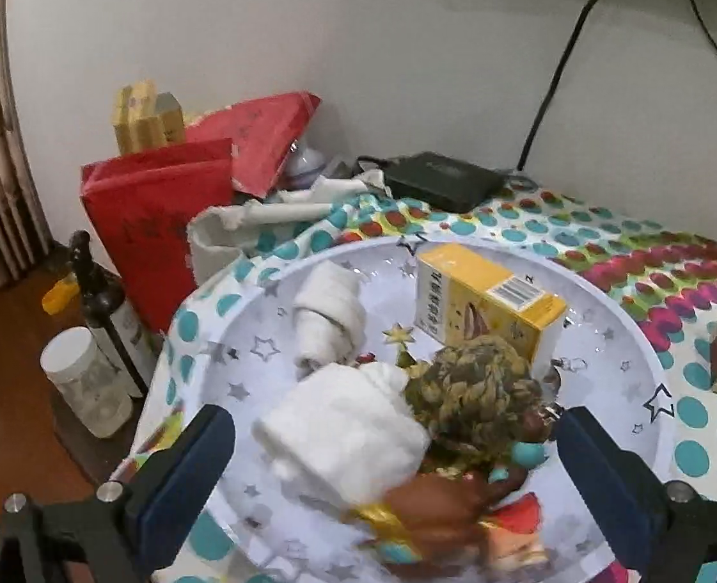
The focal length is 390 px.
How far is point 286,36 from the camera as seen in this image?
482 millimetres

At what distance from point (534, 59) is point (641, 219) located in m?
0.222

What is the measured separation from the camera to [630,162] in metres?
0.345

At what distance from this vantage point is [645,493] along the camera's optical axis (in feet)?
0.187

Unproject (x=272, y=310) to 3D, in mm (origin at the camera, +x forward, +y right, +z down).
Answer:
(255, -56, 12)

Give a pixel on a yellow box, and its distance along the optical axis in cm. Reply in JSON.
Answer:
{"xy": [485, 303], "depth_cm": 19.1}

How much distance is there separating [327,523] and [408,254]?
200 mm

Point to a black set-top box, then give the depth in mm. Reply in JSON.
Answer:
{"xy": [446, 178], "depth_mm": 400}

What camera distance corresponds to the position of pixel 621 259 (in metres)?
0.298

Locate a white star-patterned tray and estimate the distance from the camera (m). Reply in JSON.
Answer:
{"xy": [613, 361], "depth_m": 0.195}

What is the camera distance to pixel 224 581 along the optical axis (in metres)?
0.126

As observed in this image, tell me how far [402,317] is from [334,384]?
111 millimetres

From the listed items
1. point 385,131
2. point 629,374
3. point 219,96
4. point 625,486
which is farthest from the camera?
point 219,96

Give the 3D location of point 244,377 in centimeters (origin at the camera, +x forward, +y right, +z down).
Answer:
(21.7, -6.7, 5.0)

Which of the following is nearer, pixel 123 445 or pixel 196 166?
pixel 196 166

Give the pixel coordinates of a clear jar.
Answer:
(82, 380)

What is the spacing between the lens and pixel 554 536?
0.410 feet

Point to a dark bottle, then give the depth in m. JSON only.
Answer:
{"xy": [107, 316], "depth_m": 0.339}

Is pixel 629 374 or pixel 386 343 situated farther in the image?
pixel 386 343

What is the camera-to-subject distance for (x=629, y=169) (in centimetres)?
35.1

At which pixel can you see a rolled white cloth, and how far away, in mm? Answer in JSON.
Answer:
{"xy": [331, 316], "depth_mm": 213}

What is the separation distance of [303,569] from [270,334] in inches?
6.13

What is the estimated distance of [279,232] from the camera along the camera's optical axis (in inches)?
14.64
